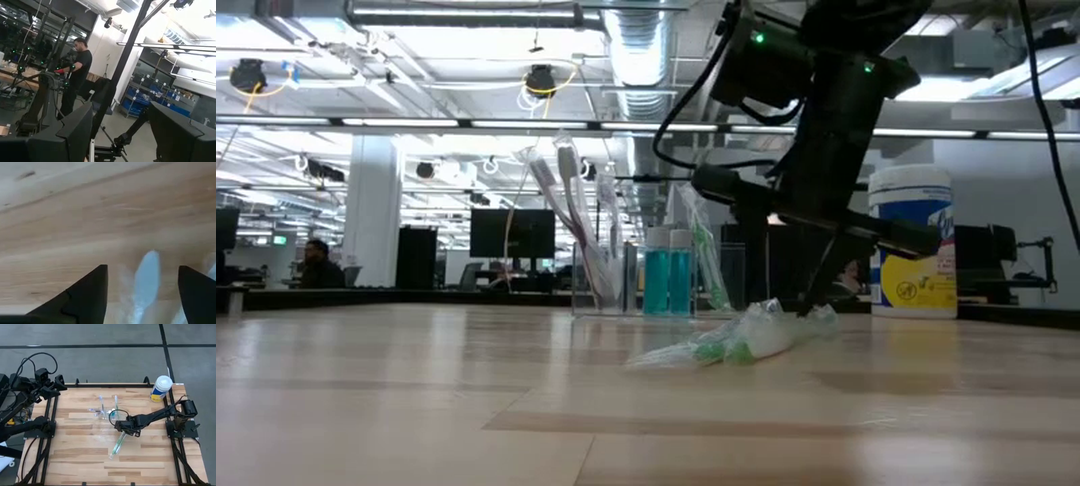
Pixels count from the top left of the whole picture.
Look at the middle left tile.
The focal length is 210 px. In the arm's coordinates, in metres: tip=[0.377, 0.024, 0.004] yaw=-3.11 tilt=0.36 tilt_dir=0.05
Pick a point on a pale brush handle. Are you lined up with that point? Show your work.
Pale brush handle: at (144, 281)
Where the gripper would land: (149, 261)
Error right in the picture ≈ -0.002 m
Error up in the picture ≈ -0.014 m
Picture right, in the arm's axes = (cos(yaw), sin(yaw)) = (cos(-3.11), sin(-3.11)) = (-1.000, -0.032)
Picture up, in the arm's axes = (-sin(yaw), cos(yaw)) = (0.032, -1.000)
Move = error right × picture right + error up × picture up = -0.002 × (-1.000, -0.032) + (-0.014) × (0.032, -1.000) = (0.002, 0.014) m
Goal = tip + move = (0.377, 0.024) + (0.002, 0.014) = (0.379, 0.038) m
Length of the move = √(0.002² + 0.014²) = 0.014 m
Lined up (within 0.02 m)? 0.014 < 0.02, so yes
